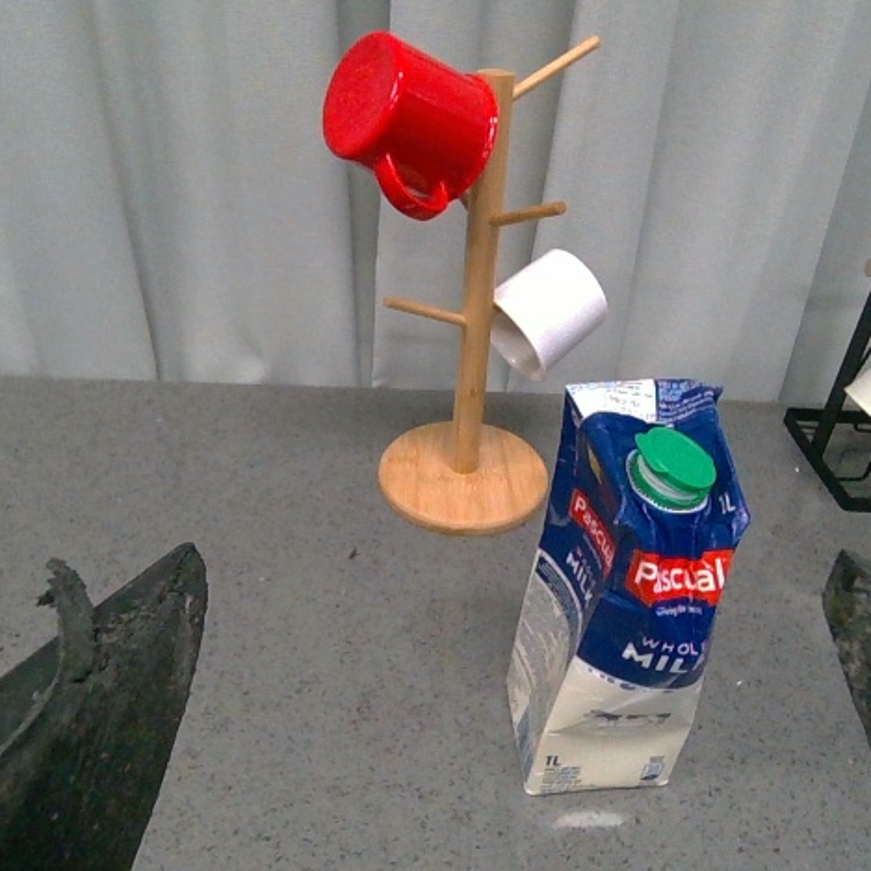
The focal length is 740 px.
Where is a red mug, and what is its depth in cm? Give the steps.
Location: (407, 117)
Edge pixels: (330, 89), (483, 165)
Span in the image = sqrt((483 - 330)^2 + (165 - 89)^2) = 171 px
Actual span: about 9.1 cm
Distance = focal length * actual span / span in the image = 740 * 9.1 / 171 = 39.4 cm
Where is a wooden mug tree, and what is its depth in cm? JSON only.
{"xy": [461, 476], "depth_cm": 56.2}
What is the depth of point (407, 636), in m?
0.447
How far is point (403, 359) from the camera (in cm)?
67.0
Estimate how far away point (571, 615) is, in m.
0.339
